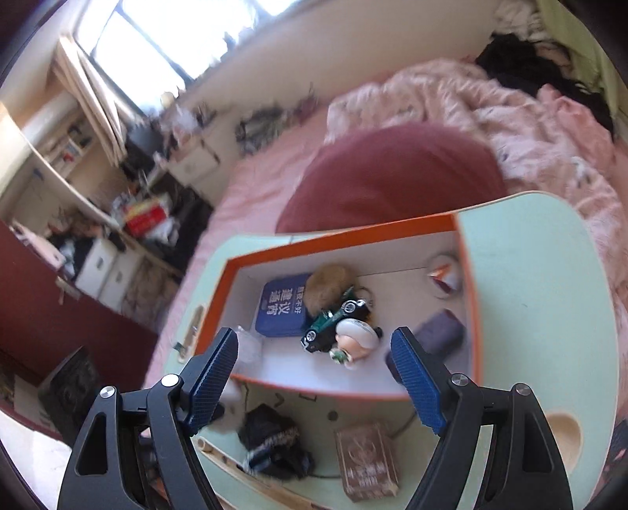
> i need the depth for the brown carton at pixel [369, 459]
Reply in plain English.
4.9 inches from the camera.
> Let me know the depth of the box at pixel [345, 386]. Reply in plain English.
I'd estimate 7.4 inches.
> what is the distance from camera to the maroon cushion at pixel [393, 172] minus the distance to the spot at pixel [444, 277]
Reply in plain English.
Depth difference is 3.2 inches.
